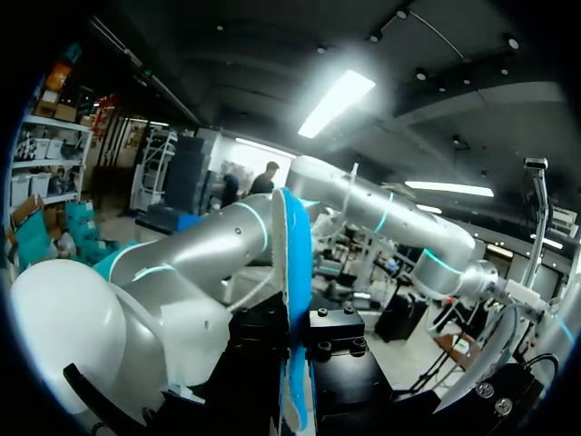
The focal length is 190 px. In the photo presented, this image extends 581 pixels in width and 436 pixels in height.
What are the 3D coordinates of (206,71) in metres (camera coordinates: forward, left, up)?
(2.418, 1.647, 2.801)

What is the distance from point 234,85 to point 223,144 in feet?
6.076

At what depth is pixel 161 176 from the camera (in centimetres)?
313.0

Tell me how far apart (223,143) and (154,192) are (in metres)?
2.243

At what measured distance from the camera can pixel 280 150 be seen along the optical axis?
467.5cm

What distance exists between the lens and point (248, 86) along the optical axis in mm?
2857

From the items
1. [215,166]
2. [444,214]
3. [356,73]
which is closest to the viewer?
[356,73]

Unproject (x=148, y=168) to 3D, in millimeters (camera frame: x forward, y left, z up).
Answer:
(3043, 3102, 1150)

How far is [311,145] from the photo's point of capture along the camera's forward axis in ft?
15.305

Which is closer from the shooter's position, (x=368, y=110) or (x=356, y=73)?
(x=356, y=73)

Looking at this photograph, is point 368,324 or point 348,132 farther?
point 348,132

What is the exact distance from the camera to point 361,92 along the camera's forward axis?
61.15 inches

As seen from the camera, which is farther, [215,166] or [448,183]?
[215,166]

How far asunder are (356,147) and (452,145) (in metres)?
2.197

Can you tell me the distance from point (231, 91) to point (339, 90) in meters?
2.637

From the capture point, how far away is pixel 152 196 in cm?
308.4

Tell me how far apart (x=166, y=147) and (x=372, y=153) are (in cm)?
450.9

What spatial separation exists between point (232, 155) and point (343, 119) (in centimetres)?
289.7

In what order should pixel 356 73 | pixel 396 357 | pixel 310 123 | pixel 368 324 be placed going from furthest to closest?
pixel 310 123, pixel 368 324, pixel 396 357, pixel 356 73

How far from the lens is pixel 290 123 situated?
4036 mm

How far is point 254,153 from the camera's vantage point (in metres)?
4.655

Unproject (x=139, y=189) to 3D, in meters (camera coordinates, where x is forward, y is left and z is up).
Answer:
(2.985, 3.274, 0.706)

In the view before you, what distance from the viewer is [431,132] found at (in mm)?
2295
